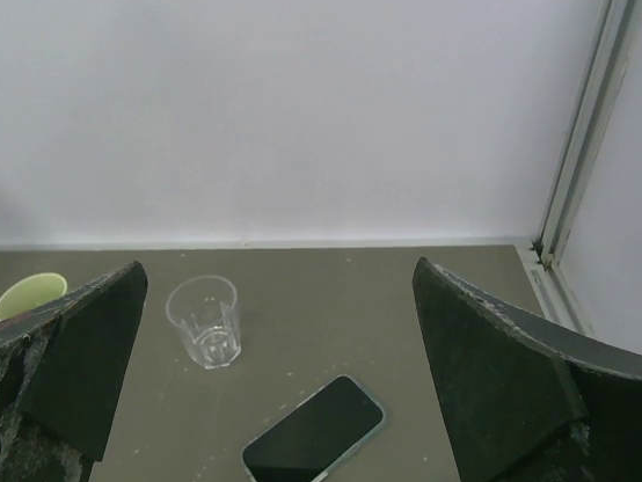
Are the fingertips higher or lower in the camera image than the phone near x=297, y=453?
higher

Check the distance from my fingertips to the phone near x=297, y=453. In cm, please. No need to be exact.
38

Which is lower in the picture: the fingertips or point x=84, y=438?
point x=84, y=438

